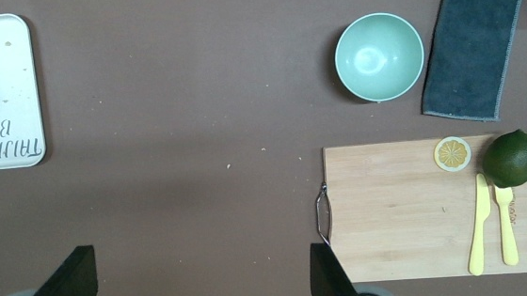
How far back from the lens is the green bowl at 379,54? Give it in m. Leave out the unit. 0.590
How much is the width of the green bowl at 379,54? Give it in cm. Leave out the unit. 13.1
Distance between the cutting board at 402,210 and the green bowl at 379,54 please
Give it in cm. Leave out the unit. 26.4
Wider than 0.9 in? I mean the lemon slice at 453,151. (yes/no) Yes
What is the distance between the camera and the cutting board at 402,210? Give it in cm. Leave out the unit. 60.8
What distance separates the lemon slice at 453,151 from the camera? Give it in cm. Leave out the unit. 59.5
